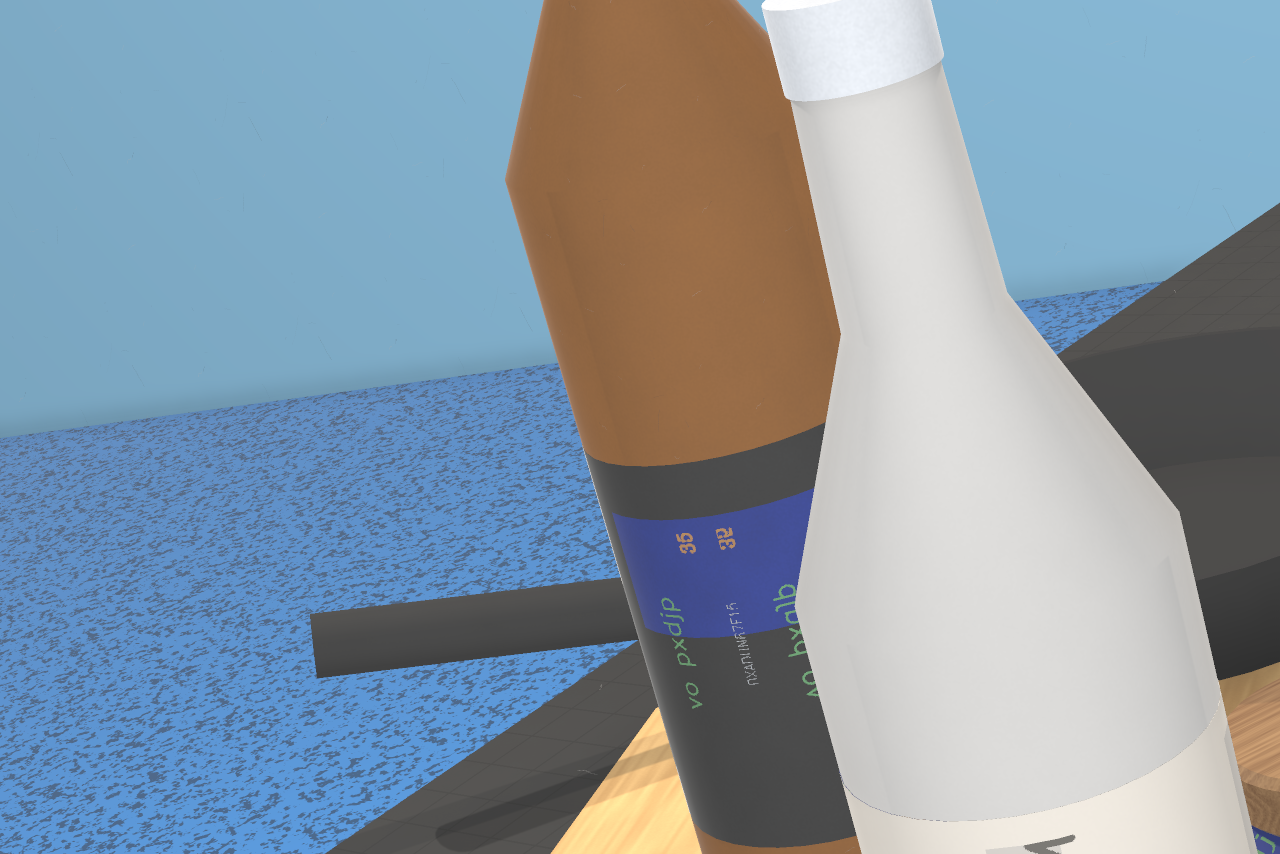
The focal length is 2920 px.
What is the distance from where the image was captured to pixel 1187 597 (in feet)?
1.80

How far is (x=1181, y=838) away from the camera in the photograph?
546 millimetres

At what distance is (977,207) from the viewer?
535 millimetres

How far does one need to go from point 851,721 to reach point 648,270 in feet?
0.73

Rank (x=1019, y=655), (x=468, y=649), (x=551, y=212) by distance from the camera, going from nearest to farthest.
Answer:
(x=1019, y=655), (x=551, y=212), (x=468, y=649)

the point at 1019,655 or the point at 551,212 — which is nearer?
the point at 1019,655

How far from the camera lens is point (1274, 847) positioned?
0.63 m

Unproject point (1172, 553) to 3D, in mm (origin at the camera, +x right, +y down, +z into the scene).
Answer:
(99, 24, 543)

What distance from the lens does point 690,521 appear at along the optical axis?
77.2cm

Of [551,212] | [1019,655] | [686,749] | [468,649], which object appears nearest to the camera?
[1019,655]

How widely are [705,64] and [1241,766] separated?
23.1 centimetres

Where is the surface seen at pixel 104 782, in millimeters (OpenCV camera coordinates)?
(-523, 347, 2849)

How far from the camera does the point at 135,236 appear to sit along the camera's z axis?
157.67 inches

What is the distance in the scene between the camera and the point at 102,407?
4143 millimetres

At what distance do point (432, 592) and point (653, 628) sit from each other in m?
2.33

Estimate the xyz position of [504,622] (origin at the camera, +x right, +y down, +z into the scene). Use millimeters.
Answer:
(-45, 65, 974)

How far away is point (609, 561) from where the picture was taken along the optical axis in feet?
10.02

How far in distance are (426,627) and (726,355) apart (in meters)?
0.25

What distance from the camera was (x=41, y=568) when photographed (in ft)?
11.73

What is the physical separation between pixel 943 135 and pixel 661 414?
0.806 ft

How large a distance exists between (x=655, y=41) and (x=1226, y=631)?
287mm

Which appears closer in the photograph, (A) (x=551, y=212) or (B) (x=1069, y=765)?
(B) (x=1069, y=765)

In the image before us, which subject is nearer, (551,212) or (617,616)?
(551,212)
